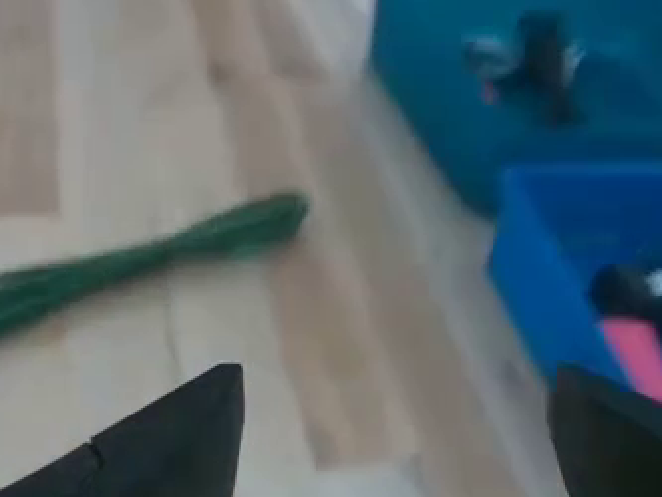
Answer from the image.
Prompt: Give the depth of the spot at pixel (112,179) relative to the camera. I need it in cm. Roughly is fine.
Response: 33 cm.

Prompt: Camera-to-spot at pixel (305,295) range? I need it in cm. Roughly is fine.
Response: 30 cm.

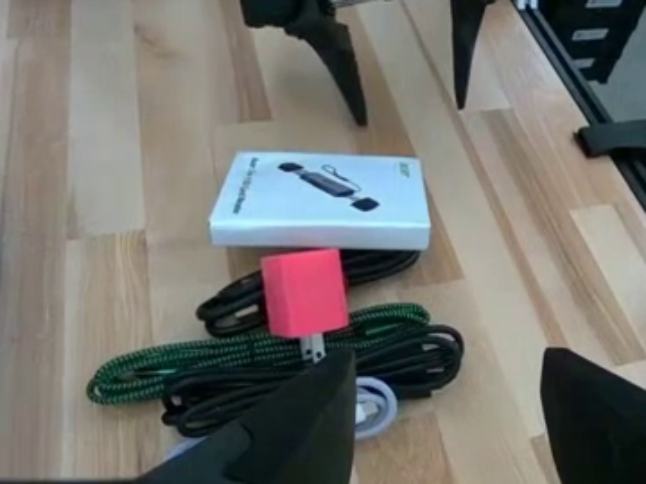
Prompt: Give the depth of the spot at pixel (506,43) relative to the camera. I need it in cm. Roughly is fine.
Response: 48 cm.

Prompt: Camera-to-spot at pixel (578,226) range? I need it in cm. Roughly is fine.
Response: 37 cm.

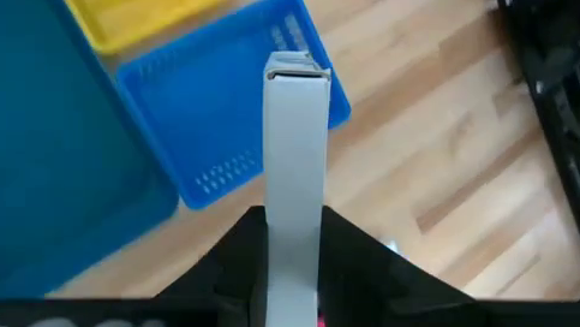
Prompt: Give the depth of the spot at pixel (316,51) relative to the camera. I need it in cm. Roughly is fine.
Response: 31 cm.

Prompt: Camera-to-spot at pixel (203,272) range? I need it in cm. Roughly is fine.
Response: 7 cm.

